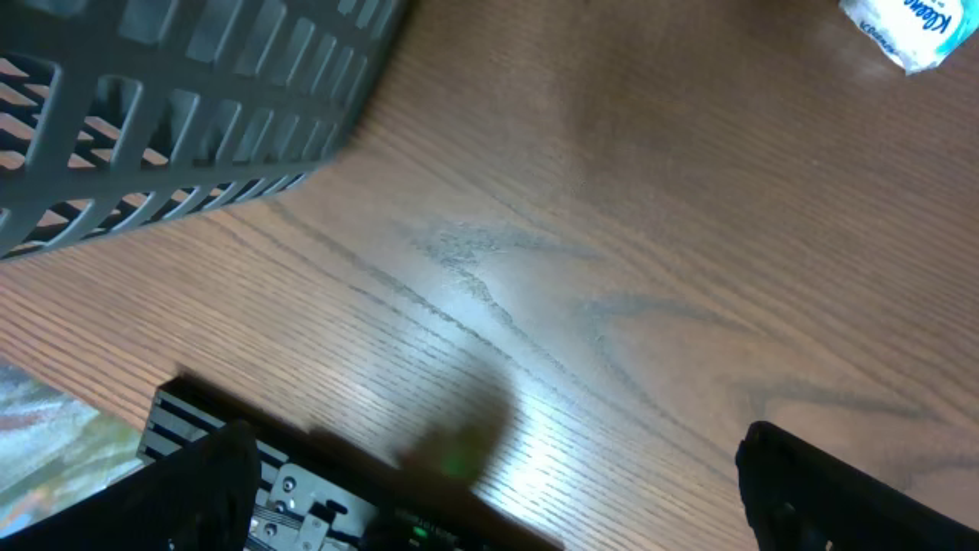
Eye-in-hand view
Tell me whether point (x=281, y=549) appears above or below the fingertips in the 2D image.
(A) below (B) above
A
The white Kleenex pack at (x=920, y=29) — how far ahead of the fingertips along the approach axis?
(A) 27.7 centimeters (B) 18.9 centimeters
B
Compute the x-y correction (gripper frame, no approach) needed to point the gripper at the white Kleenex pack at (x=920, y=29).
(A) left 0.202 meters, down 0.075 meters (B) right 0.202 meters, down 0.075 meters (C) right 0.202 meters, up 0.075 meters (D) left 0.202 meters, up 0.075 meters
C
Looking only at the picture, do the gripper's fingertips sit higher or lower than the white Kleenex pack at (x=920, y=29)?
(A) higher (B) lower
B
